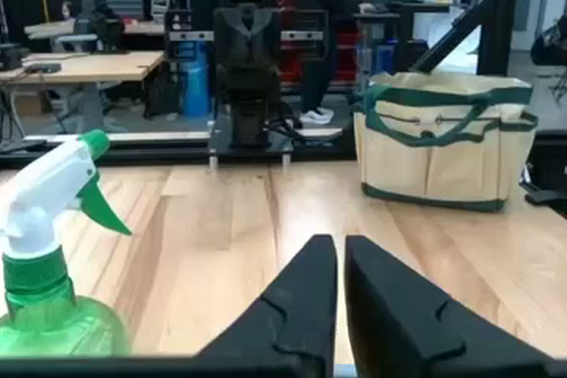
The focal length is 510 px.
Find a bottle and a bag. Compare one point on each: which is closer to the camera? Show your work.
Bottle: at (57, 323), depth ≈ 26.3 cm
Bag: at (445, 124), depth ≈ 55.1 cm
Depths: 26.3 < 55.1
Closer to the camera: bottle
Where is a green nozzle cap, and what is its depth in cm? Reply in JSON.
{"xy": [97, 143], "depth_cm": 29.3}
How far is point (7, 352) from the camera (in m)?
0.25
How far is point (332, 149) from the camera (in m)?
0.77
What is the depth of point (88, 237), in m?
0.53
